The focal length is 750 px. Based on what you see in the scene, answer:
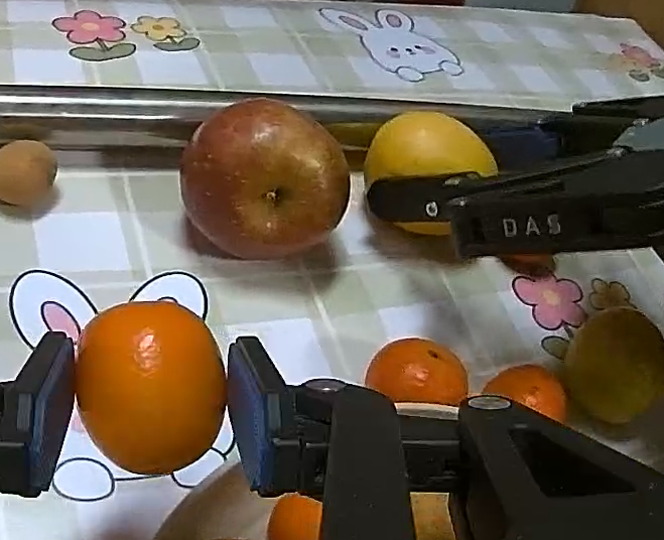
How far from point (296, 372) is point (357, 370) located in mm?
23

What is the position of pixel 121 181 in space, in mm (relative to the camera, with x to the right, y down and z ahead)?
(-82, -34, 286)

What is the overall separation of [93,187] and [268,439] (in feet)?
0.66

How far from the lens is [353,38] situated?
1.405 feet

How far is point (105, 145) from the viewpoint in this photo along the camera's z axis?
286 millimetres

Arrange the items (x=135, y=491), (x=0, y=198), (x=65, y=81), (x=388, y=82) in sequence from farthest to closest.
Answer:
(x=388, y=82) > (x=65, y=81) > (x=0, y=198) > (x=135, y=491)

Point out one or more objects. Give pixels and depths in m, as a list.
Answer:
- red apple [264,179]: 0.252 m
- yellow-green fruit [614,363]: 0.263 m
- mandarin [150,387]: 0.132 m
- small brown fruit [21,174]: 0.249 m
- pale bowl [208,510]: 0.189 m

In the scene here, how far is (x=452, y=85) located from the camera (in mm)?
419

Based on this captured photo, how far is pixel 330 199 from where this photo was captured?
10.31 inches

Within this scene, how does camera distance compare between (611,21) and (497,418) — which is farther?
(611,21)

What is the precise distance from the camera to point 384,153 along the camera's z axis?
294mm

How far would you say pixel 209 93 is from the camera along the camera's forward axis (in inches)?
11.83

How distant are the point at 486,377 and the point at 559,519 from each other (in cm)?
20.9

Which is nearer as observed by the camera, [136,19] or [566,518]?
[566,518]

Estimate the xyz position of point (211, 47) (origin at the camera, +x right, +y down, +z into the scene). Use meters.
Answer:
(-0.061, -0.116, 0.377)

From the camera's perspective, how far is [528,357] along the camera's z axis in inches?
11.54

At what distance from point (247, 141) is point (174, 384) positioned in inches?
5.26

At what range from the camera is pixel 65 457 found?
0.20m
